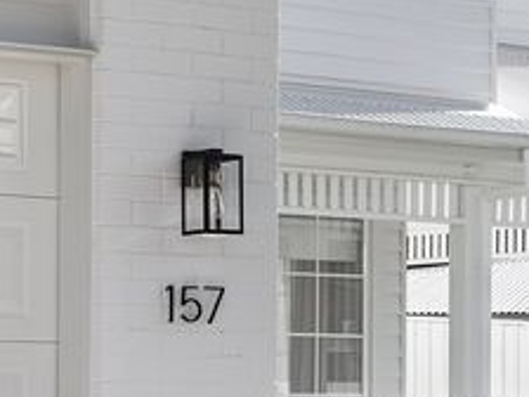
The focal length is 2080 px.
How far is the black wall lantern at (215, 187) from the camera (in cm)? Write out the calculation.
Opposite edges: (211, 148), (211, 237)
Actual span ~ 34.5 cm
Apparent span = 237 - 148 = 89 px
Distance from the camera = focal length * actual span / apparent span = 2080 * 34.5 / 89 = 806.3 cm
